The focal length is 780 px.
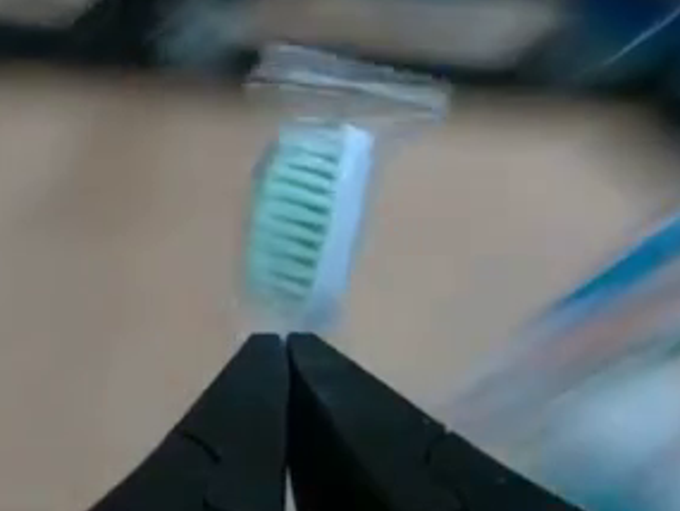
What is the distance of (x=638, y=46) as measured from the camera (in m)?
0.643

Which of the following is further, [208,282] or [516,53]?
[516,53]

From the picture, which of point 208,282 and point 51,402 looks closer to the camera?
point 51,402

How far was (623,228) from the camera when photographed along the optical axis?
1.540 feet

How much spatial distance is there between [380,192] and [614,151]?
7.64 inches

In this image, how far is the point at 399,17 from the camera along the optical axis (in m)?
0.622

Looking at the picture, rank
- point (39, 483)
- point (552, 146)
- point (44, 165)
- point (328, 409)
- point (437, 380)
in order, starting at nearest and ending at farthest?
point (328, 409) < point (39, 483) < point (437, 380) < point (44, 165) < point (552, 146)

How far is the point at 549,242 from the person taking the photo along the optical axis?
1.445ft

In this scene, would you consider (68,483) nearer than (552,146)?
Yes

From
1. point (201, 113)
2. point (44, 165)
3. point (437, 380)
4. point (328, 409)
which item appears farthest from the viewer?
point (201, 113)

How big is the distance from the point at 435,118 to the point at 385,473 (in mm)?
486

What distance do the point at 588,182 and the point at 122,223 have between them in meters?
0.293

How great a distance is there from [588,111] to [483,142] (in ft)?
0.389

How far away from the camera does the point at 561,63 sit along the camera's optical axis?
0.610 metres

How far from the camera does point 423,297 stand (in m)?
0.378

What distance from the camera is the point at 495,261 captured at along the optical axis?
1.359ft

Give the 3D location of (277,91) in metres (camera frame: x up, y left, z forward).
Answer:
(0.111, 0.043, 0.519)

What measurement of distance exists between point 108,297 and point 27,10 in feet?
0.890

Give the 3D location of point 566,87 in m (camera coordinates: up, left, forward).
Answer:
(0.126, -0.166, 0.608)

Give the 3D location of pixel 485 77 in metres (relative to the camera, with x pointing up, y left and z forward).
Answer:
(0.130, -0.103, 0.583)

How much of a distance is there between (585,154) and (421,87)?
12.0 centimetres

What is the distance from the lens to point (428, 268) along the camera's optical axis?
398 mm

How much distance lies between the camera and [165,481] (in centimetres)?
6.3
